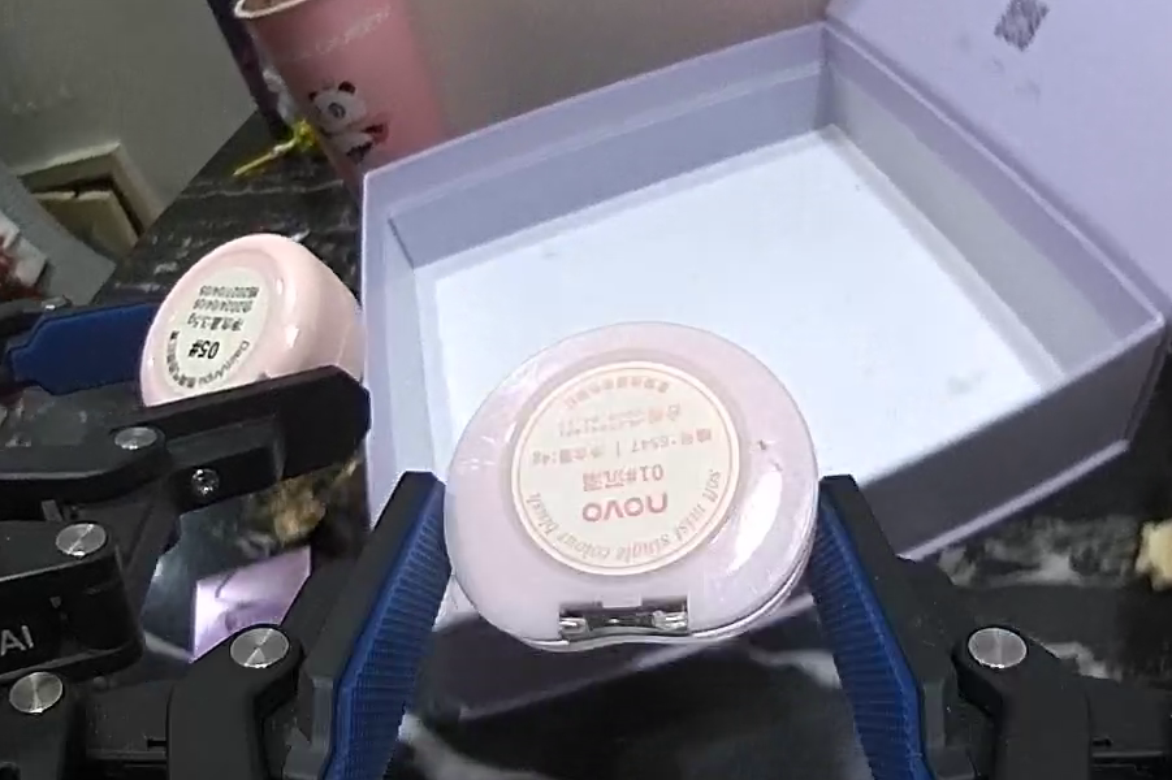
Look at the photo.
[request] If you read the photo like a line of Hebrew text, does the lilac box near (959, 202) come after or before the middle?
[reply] Before
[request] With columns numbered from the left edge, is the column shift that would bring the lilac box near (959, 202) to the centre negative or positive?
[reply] Negative
